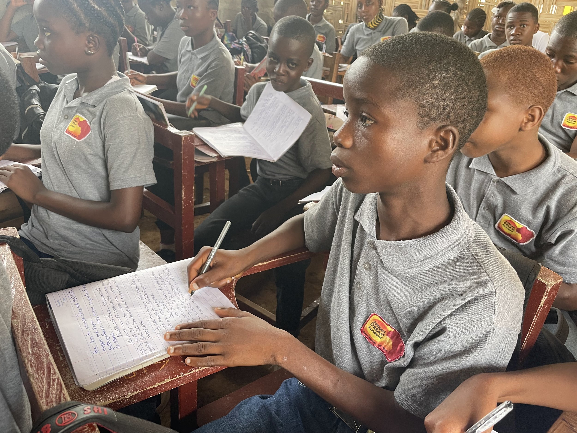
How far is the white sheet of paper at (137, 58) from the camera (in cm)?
371.3
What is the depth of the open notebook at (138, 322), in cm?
83.4
